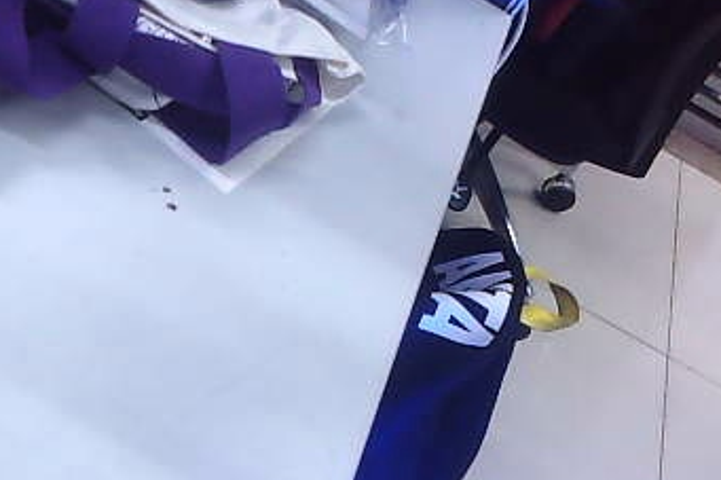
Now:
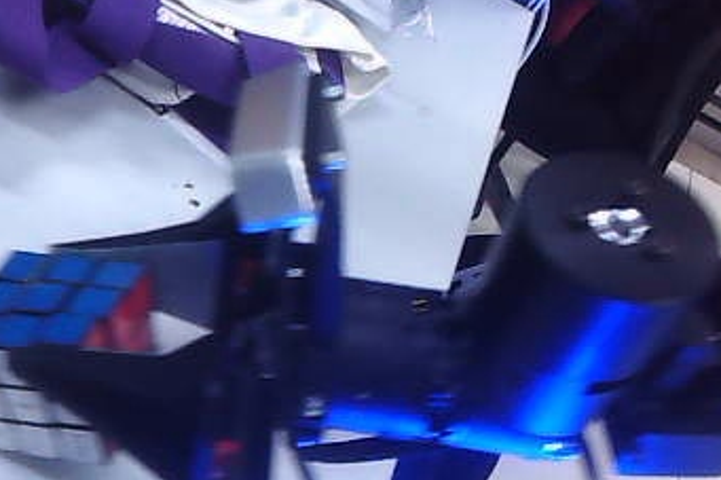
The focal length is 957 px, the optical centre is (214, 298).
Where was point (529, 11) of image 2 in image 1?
[507, 14]
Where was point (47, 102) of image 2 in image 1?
[30, 108]
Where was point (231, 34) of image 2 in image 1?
[209, 43]
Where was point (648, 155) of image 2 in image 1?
[632, 149]
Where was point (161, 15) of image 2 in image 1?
[141, 25]
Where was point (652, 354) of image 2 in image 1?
moved
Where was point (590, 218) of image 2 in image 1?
moved
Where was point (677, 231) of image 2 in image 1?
moved
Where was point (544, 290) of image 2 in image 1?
moved
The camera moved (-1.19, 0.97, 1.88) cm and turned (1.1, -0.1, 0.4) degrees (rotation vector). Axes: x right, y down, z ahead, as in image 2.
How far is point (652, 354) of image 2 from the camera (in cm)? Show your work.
Match in image 1: it moved, so can't triangulate
Depth ≈ 28.5 cm
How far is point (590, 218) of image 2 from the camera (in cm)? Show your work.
Match in image 1: it moved, so can't triangulate
Depth ≈ 28.1 cm
